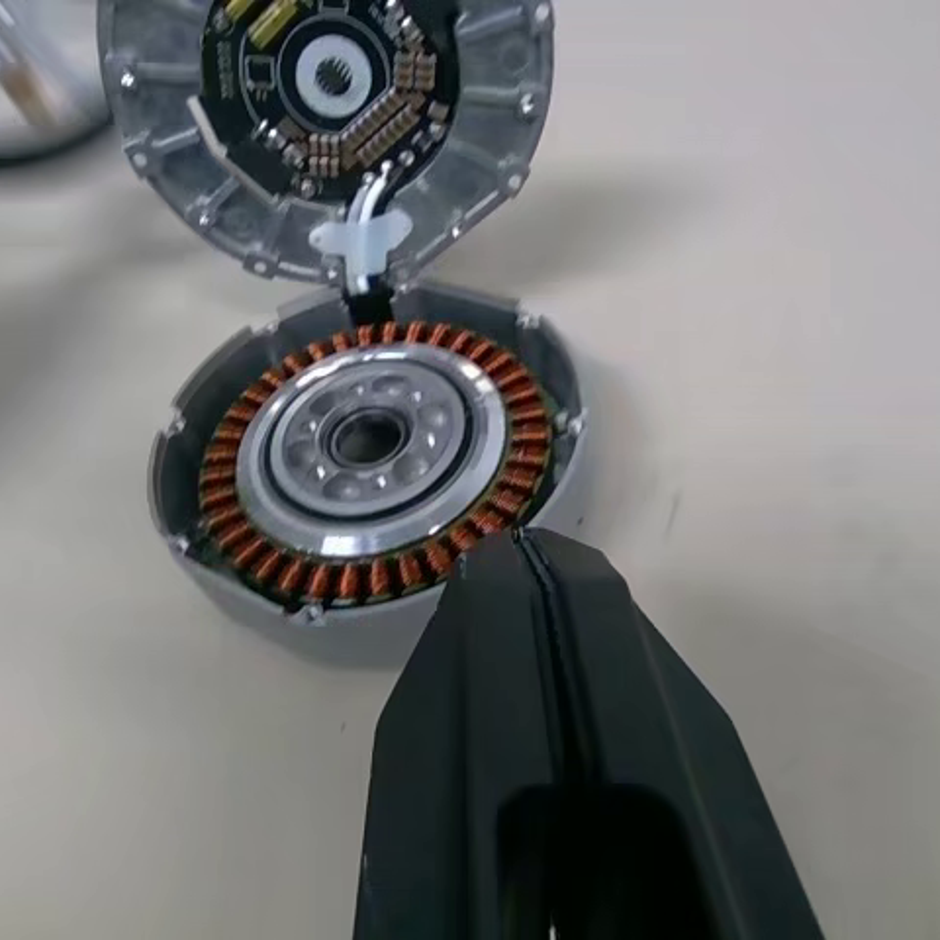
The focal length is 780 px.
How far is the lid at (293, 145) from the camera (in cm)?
17.2
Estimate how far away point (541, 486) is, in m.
0.154
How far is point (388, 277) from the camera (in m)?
0.186
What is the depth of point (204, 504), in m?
0.167
